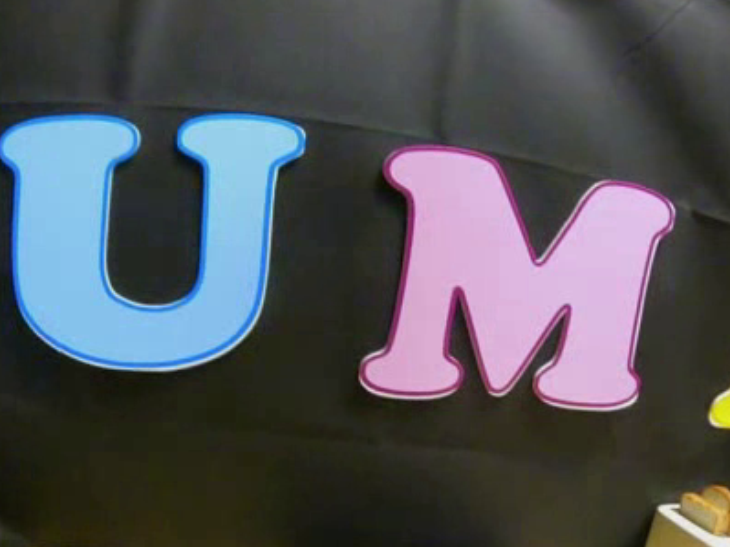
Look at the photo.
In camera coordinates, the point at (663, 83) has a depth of 0.67 m.
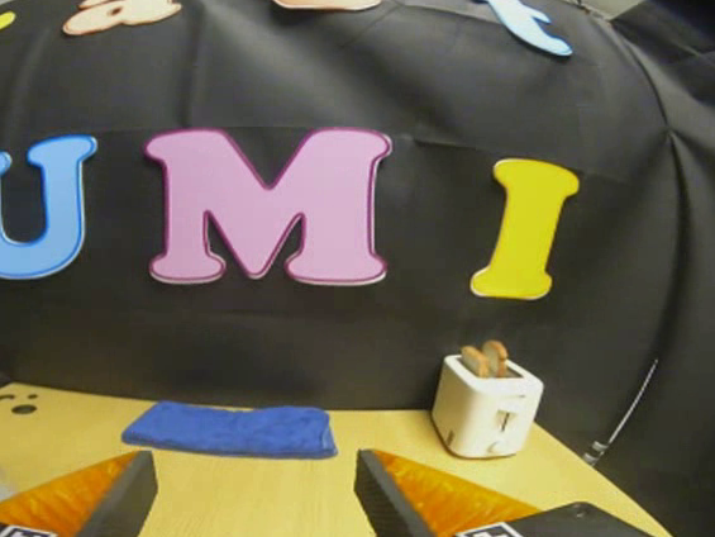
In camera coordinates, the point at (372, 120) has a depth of 0.58 m.
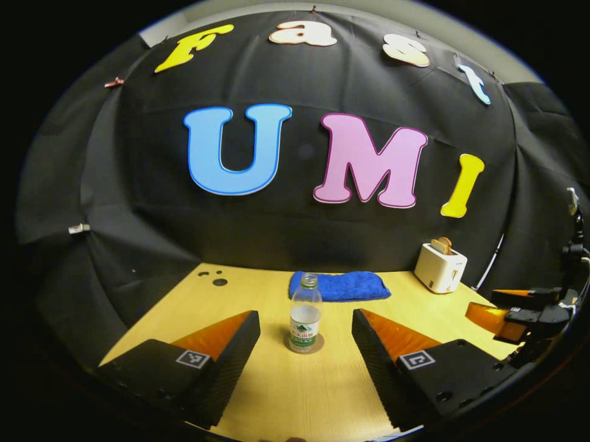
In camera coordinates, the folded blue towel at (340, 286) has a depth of 0.64 m.
